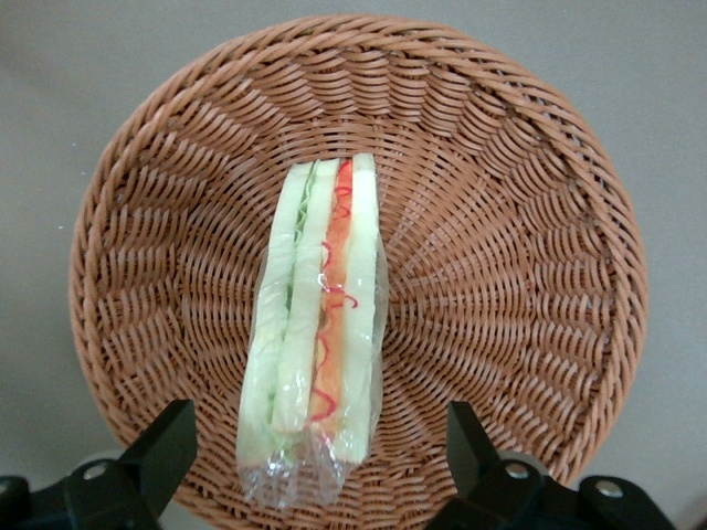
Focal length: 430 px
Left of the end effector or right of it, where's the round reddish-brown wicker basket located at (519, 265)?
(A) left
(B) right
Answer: B
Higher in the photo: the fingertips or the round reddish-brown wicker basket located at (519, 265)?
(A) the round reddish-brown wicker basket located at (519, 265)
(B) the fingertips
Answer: A
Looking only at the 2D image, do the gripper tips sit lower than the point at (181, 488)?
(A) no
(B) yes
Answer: A
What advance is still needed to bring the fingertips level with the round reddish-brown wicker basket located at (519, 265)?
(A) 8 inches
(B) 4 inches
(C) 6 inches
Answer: B
